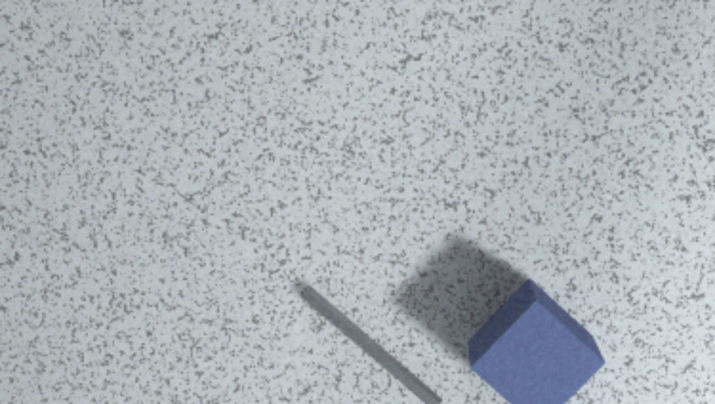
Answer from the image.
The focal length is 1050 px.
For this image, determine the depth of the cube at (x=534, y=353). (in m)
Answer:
Its depth is about 0.424 meters.
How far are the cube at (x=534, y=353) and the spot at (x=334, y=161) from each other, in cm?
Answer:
Approximately 12.0 centimeters.
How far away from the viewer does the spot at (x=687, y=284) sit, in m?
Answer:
Roughly 0.454 meters.
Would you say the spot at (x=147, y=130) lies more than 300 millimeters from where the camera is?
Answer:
yep
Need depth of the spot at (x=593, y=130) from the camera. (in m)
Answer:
The depth is 0.447 meters.
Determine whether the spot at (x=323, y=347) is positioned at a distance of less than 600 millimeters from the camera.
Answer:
yep
